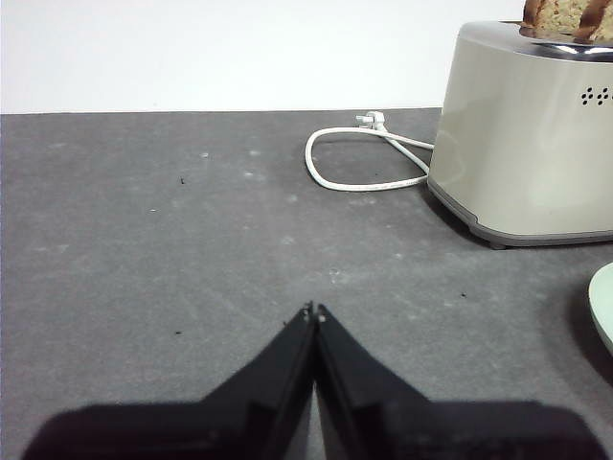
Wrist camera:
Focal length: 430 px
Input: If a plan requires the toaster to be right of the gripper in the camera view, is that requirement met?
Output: yes
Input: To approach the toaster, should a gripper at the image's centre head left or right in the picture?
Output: right
